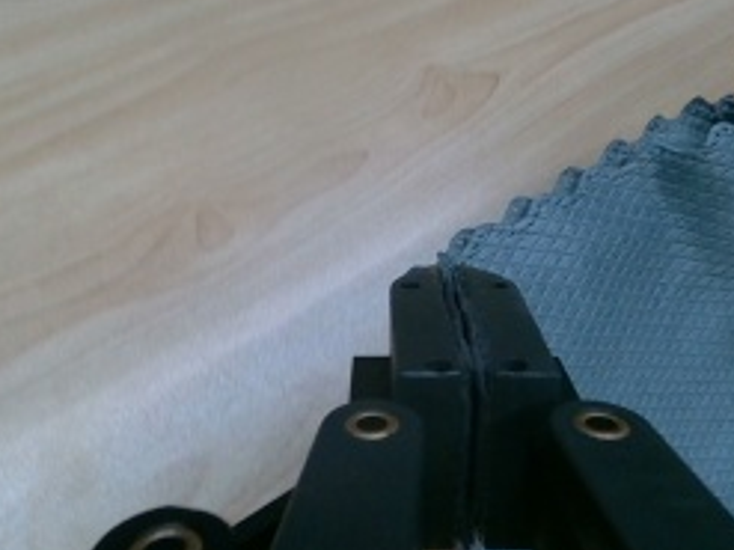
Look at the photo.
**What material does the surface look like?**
Wood

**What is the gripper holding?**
The corner of a cloth

**For the spot at column 625, row 337 and the spot at column 530, row 420, how much farther from the camera is the first? Round it.**
0.09 meters

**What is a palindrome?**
A palindrome is a word or phrase that reads the same forwards and backwards.

**Tell me how far into the scene the cloth seen at column 673, row 331 sits, measured from the camera. Round it.**
0.17 meters

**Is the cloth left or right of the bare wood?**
Right

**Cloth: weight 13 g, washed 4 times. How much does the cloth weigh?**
13 g

